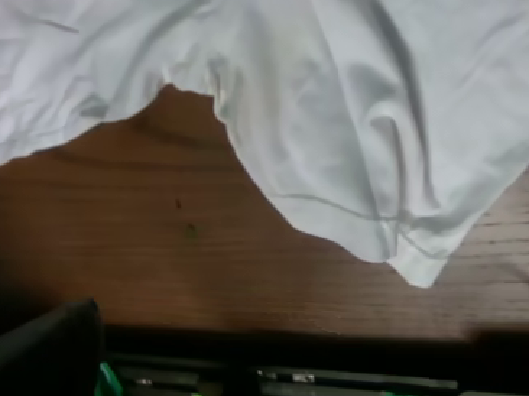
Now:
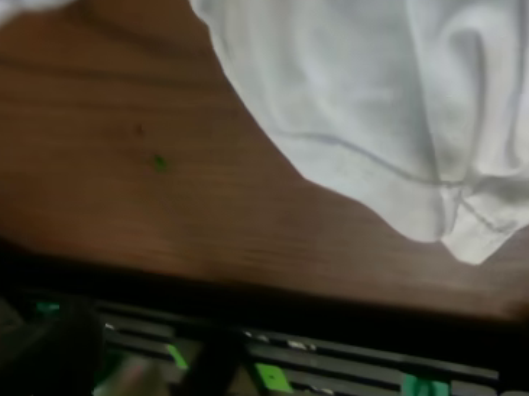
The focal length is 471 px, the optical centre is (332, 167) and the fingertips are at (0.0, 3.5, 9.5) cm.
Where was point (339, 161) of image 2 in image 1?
[315, 211]
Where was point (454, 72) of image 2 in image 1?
[376, 143]
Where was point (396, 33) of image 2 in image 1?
[342, 123]
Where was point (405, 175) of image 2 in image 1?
[356, 214]
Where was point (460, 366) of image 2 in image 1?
[427, 380]
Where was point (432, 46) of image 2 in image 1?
[363, 129]
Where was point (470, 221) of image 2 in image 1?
[412, 252]
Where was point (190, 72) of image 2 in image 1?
[214, 159]
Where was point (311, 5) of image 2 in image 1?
[289, 109]
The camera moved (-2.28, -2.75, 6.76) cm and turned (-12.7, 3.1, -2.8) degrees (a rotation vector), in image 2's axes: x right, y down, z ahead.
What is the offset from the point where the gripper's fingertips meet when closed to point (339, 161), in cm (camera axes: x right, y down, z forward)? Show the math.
Match in image 1: (315, 211)
Lens distortion: small
Corrected for the turn = (315, 211) rotated by (12.7, -3.1, 2.8) degrees = (290, 105)
Disparity in y = 105 − 161 = -56 px
Pixels from centre = 105 − 167 = -62 px
Depth = (focal length × move down − pixels from centre × move ahead) ÷ disparity = (471 × (-2.75) − (-62) × 6.76) ÷ (-56) = (-1295.25 − (-419.12)) ÷ (-56) = -876.13 ÷ (-56) = 15.6 cm
Right of the camera = (x − centre x) × depth ÷ focal length = (339 − 332) × 15.6 ÷ 471 = 0.2 cm
Down from the camera = (y − centre y) × depth ÷ focal length = (161 − 167) × 15.6 ÷ 471 = -0.2 cm
Offset = (right, down, depth) − fingertips = (0.2, -0.2, 15.6) − (0.0, 3.5, 9.5) = (0.2, -3.7, 6.1) cm
Between the fingers? no
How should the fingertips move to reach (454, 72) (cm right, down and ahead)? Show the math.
Match in image 1: (376, 143)
Lens distortion: small
Corrected for the turn = (376, 143) rotated by (12.7, -3.1, 2.8) degrees = (355, 37)
Disparity in x = 355 − 454 = -99 px
Pixels from centre = 355 − 332 = 23 px
Depth = (focal length × move right − pixels from centre × move ahead) ÷ disparity = (471 × (-2.28) − 23 × 6.76) ÷ (-99) = (-1073.88 − 155.48) ÷ (-99) = -1229.36 ÷ (-99) = 12.4 cm
Right of the camera = (x − centre x) × depth ÷ focal length = (454 − 332) × 12.4 ÷ 471 = 3.2 cm
Down from the camera = (y − centre y) × depth ÷ focal length = (72 − 167) × 12.4 ÷ 471 = -2.5 cm
Offset = (right, down, depth) − fingertips = (3.2, -2.5, 12.4) − (0.0, 3.5, 9.5) = (3.2, -6.0, 2.9) cm
Between the fingers? no
